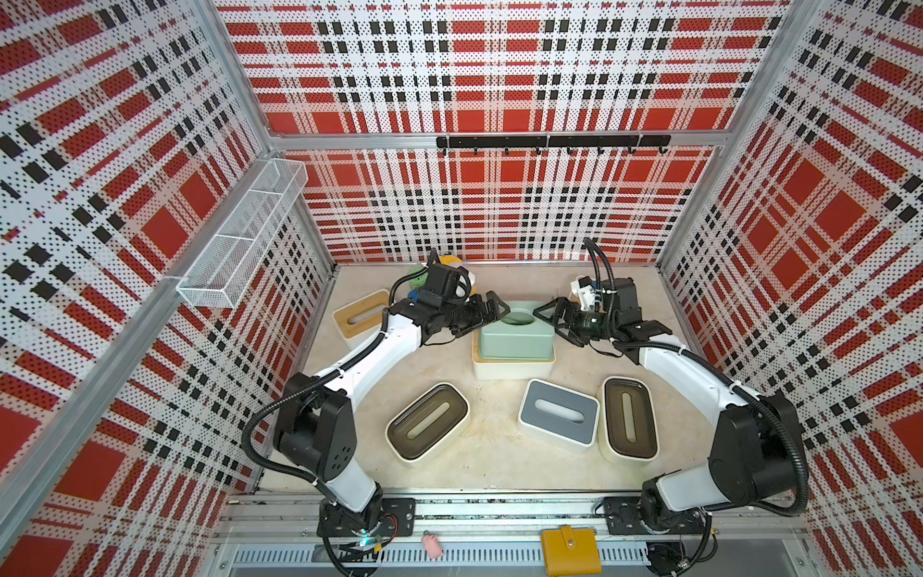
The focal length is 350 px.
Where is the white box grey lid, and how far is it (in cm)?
(549, 414), 87.4 cm
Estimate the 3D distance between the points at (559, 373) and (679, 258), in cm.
61.0
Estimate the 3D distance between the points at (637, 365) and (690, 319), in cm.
64.0
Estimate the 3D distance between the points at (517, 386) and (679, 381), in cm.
47.0
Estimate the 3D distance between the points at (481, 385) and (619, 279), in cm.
45.6
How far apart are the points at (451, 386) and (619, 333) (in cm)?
42.6
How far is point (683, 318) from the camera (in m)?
1.14
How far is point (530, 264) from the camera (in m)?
1.31
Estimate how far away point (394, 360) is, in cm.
55.9
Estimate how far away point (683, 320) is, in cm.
113.9
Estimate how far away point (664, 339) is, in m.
0.60
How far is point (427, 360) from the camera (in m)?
0.99
